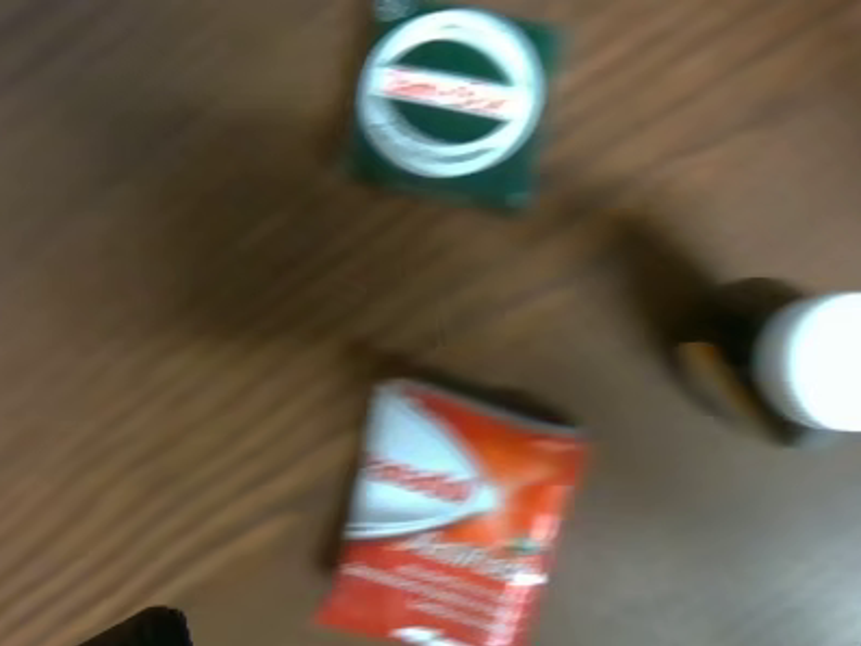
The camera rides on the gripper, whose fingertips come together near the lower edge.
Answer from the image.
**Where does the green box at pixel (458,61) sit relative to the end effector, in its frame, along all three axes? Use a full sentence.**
The move is 17 millimeters to the left, 68 millimeters up and 190 millimeters forward.

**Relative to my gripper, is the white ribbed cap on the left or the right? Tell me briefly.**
Right, no doubt.

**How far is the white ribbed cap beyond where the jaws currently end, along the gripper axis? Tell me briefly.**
65 millimeters in the pointing direction.

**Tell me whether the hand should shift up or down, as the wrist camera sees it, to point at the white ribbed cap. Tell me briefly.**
Up, as the camera sees it.

